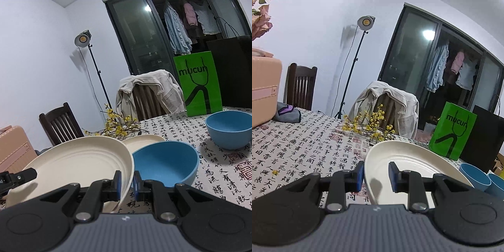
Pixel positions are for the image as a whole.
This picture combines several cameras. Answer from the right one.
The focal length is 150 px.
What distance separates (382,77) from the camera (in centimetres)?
207.0

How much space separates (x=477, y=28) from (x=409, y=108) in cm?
226.5

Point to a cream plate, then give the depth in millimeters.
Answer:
(410, 161), 225 millimeters

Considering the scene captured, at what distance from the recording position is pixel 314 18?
740 millimetres

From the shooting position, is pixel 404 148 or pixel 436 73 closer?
pixel 404 148

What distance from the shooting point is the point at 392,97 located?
1358 millimetres

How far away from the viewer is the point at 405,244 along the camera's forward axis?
38mm

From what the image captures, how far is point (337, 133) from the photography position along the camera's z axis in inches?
22.97

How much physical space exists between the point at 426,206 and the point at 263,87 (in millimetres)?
522

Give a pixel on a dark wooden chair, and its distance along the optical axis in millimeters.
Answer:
(300, 87), 945 millimeters

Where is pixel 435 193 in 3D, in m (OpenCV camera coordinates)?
(0.041, 0.047, 0.089)

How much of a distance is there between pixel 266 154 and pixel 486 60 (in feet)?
10.761

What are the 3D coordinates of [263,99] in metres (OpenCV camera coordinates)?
(-0.388, -0.094, 0.373)

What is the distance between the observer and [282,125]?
1.561 ft

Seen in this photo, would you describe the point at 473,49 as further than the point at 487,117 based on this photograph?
Yes

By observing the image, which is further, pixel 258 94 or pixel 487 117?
pixel 487 117

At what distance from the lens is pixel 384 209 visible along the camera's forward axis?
0.059 meters

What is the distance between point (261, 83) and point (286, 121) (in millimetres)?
208

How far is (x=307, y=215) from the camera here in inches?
1.95
